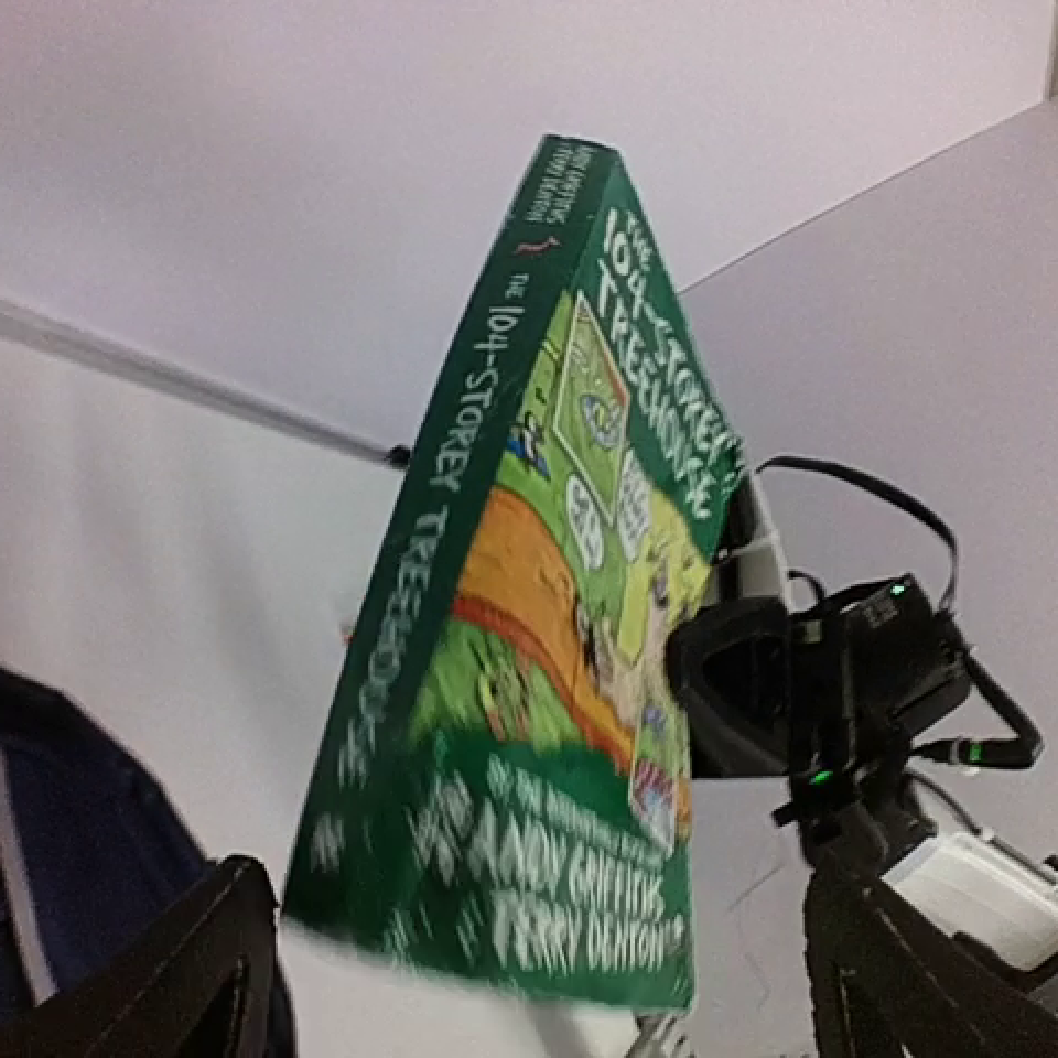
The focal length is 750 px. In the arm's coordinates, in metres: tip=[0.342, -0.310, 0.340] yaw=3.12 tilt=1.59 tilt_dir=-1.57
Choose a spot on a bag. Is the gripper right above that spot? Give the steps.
Bag: pixel (27, 849)
Going straight down, the gripper lands at: (433, 934)
Offset right in the image ≈ -0.006 m
Offset up in the image ≈ 0.080 m
Image right, in the arm's axes = (cos(yaw), sin(yaw)) = (cos(3.12), sin(3.12)) = (-1.000, 0.022)
Image up, in the arm's axes = (-sin(yaw), cos(yaw)) = (-0.022, -1.000)
Move = offset right × image right + offset up × image up = -0.006 × (-1.000, 0.022) + 0.080 × (-0.022, -1.000) = (0.004, -0.080) m
New position = tip + move = (0.342, -0.310) + (0.004, -0.080) = (0.346, -0.390) m
Length of the move = √(0.004² + (-0.080)²) = 0.080 m
Lined up (within 0.02 m)? 0.080 ≥ 0.02, so no
